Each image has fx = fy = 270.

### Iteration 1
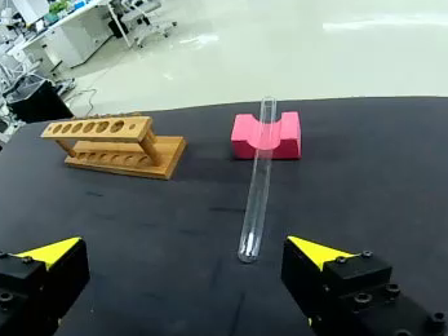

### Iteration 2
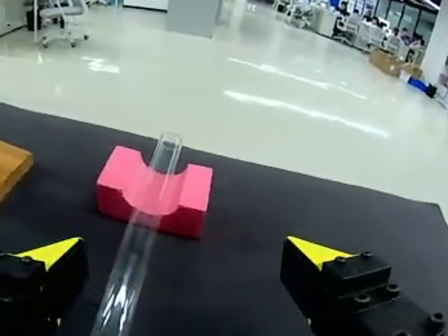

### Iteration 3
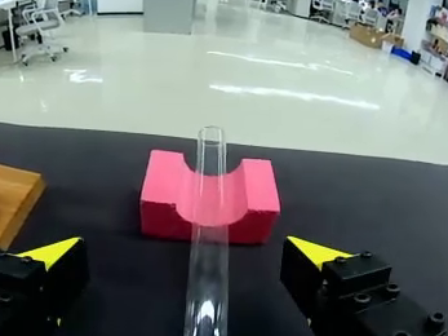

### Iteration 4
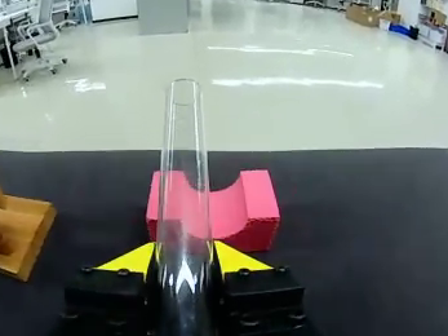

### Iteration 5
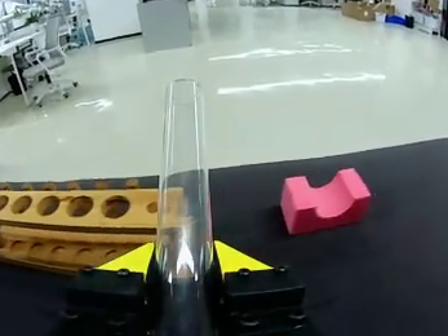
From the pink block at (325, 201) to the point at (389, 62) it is 3563 millimetres.
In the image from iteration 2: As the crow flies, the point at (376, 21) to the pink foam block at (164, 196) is 7096 millimetres.
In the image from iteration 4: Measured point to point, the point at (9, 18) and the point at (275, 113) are 3136 millimetres apart.
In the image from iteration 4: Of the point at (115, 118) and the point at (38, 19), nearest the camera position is the point at (115, 118).
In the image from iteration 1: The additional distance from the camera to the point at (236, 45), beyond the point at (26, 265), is 2149 millimetres.
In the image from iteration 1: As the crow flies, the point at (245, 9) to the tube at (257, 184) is 3013 millimetres.
